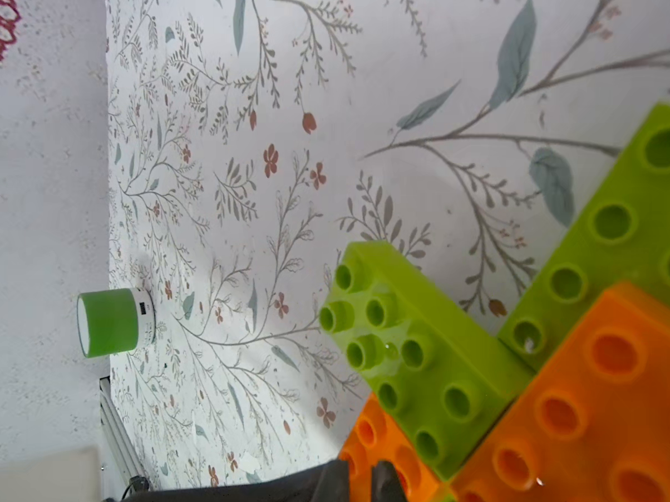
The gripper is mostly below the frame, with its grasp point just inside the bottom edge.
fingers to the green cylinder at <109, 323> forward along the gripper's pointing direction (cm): 24.1
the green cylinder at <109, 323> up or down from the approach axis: down
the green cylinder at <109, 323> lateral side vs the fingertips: left
